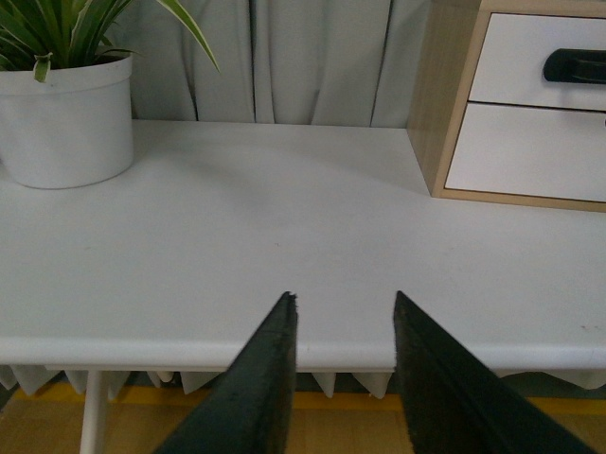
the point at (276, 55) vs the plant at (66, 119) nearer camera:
the plant at (66, 119)
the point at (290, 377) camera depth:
3.3 inches
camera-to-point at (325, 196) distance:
17.8 inches
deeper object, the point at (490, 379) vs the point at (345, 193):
the point at (345, 193)
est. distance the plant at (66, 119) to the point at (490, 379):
17.8 inches
